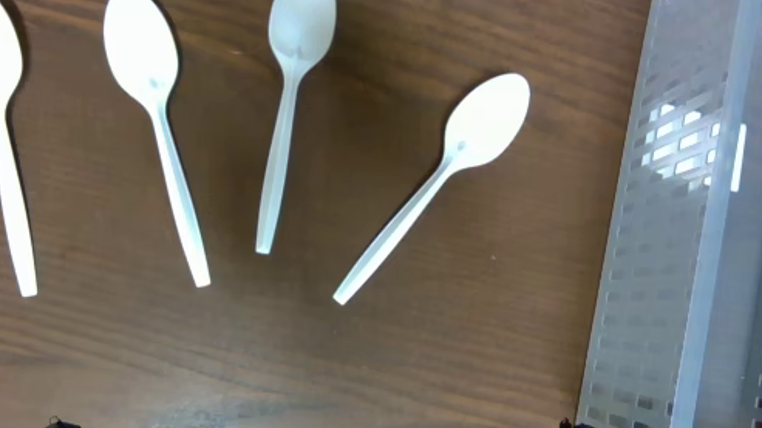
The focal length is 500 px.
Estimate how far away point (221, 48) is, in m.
0.292
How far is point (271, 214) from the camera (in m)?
0.287
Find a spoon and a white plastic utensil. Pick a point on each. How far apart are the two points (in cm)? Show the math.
Spoon: pixel (486, 121), depth ≈ 29.5 cm
White plastic utensil: pixel (309, 42), depth ≈ 28.9 cm
Difference across the image ≈ 11.2 cm
Depth difference = 29.5 - 28.9 = 0.6 cm
Total distance = √(difference across the image² + depth difference²) = √(11.2² + 0.6²) = 11.2 cm
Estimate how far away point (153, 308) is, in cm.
27.9
